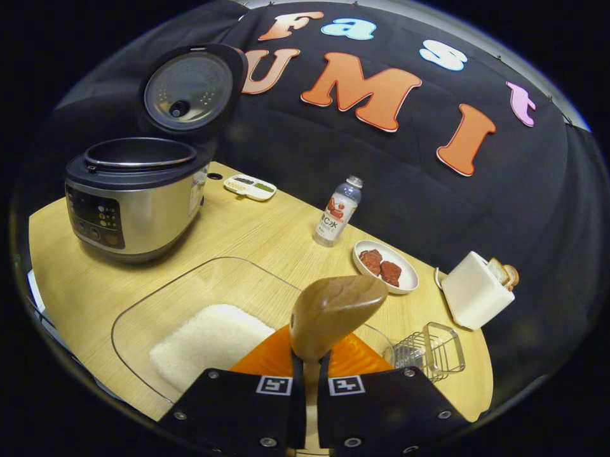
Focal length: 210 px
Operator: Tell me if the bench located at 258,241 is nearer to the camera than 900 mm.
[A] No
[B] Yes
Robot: B
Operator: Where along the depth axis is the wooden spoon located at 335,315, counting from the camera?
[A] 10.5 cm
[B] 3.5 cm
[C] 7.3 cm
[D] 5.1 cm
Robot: C
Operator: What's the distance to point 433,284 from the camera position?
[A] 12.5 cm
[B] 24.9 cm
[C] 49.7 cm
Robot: C
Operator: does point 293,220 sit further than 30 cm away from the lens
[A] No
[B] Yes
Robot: B
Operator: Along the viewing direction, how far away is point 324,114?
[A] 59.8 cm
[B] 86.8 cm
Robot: A
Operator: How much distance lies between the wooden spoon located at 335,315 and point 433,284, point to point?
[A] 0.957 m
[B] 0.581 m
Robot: B
